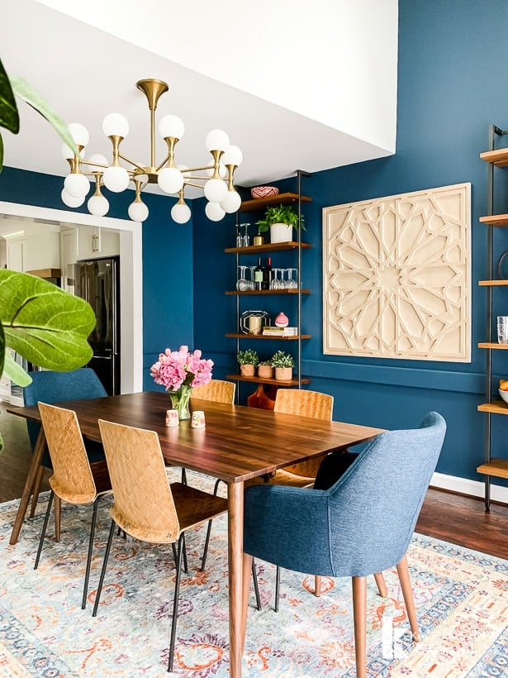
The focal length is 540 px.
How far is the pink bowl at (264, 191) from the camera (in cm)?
453.5
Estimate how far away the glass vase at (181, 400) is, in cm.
257.8
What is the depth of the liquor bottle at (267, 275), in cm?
468.0
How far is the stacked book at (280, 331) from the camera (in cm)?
446.5
